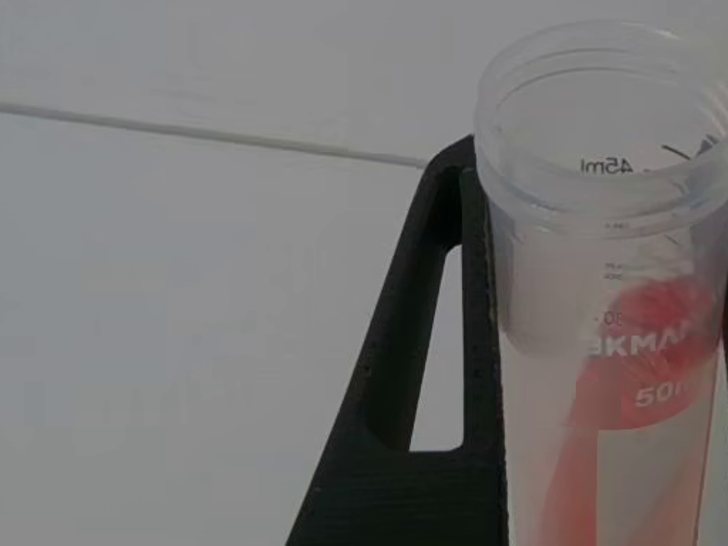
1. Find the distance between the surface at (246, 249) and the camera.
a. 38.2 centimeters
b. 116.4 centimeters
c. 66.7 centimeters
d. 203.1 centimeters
a
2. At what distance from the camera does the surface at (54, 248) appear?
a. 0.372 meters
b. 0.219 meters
a
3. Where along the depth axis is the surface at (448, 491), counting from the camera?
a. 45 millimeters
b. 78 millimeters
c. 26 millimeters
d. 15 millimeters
b
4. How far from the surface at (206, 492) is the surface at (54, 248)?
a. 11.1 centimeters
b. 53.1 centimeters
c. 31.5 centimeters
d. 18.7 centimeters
a
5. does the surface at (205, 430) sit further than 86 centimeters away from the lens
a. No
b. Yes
a
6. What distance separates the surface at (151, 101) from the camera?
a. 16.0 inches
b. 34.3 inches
a
